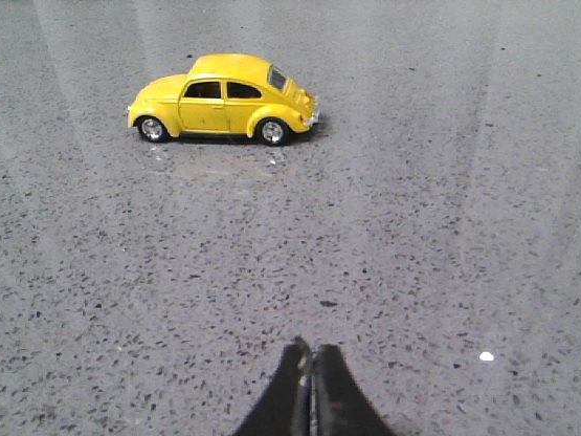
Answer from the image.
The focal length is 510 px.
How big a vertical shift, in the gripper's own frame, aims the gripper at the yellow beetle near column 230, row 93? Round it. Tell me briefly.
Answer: Nudge it 0.05 m up.
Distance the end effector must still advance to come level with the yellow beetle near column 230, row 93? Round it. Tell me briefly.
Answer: 0.20 m ahead.
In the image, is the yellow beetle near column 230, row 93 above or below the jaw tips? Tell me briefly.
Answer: The yellow beetle near column 230, row 93 appears above the jaw tips in the image.
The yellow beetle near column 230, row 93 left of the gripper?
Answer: Yes
